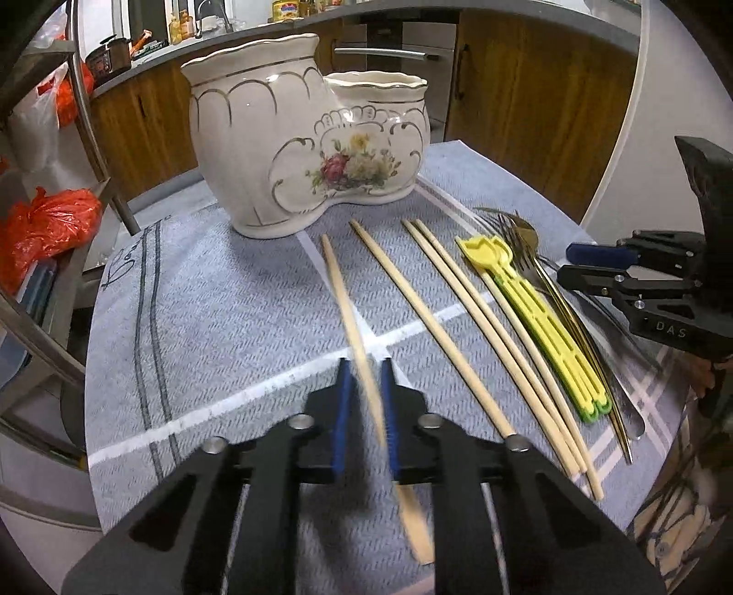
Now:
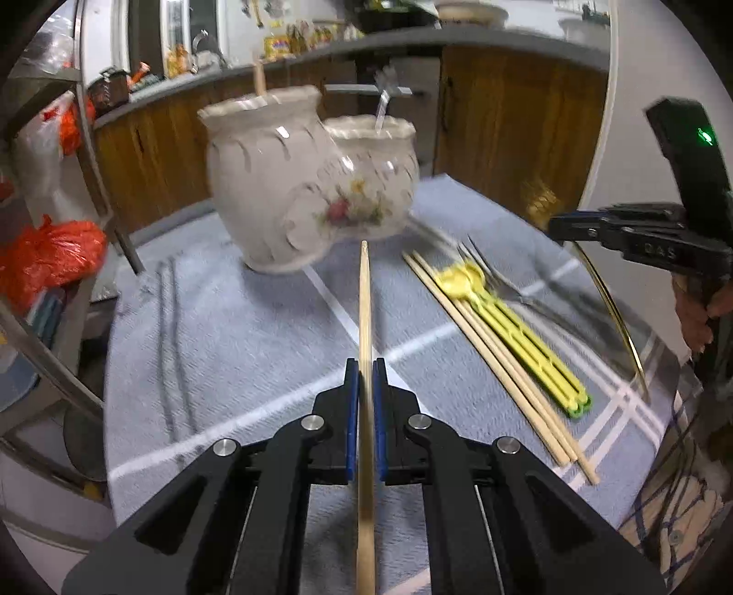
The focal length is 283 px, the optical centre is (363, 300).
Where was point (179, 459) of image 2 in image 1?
[153, 447]
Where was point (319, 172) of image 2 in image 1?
[314, 126]
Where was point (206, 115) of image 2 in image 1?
[187, 65]
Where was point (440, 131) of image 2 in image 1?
[453, 97]
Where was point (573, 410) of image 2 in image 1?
[589, 412]
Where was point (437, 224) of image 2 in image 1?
[448, 189]
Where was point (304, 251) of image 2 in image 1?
[296, 213]
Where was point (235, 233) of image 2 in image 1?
[219, 193]
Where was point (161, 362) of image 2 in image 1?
[138, 338]
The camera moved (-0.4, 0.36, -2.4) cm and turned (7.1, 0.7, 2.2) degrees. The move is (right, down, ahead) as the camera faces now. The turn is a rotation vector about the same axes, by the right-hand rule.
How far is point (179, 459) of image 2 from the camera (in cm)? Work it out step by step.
In image 1: (153, 447)
Lens distortion: too large to triangulate
Estimated depth ≈ 11.0 cm
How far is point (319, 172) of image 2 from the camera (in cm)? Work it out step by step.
In image 1: (314, 126)
Lens distortion: too large to triangulate
Estimated depth ≈ 17.1 cm
